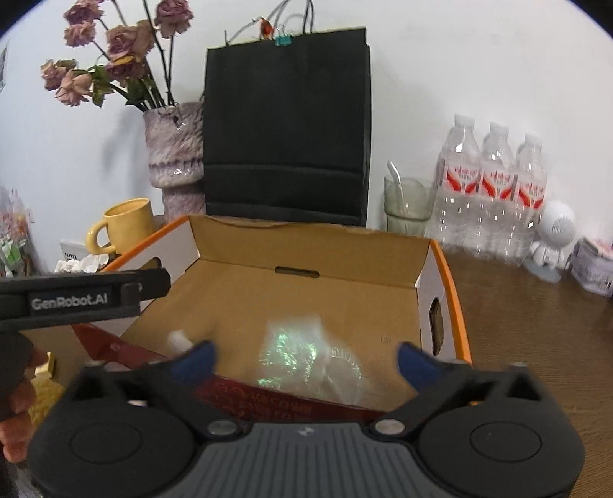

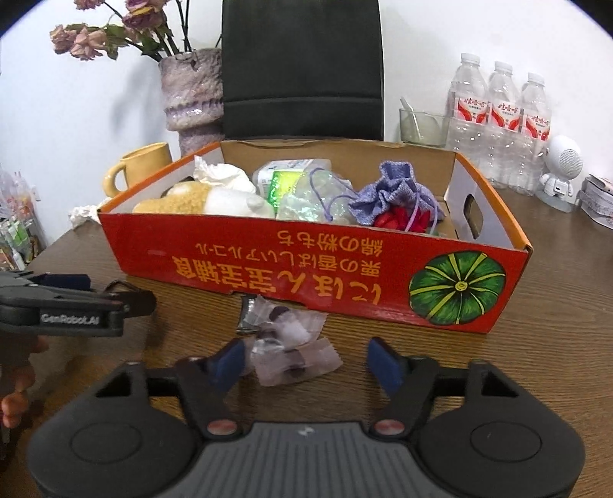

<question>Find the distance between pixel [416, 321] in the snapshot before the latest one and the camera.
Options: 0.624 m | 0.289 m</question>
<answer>0.289 m</answer>
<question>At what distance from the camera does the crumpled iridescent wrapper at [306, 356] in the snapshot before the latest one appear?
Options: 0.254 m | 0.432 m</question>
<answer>0.254 m</answer>
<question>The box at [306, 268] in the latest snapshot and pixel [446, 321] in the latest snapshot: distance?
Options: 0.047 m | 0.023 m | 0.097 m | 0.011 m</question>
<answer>0.097 m</answer>
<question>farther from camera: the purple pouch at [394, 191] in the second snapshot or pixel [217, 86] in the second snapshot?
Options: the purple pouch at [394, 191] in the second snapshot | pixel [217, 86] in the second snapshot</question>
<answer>pixel [217, 86] in the second snapshot</answer>
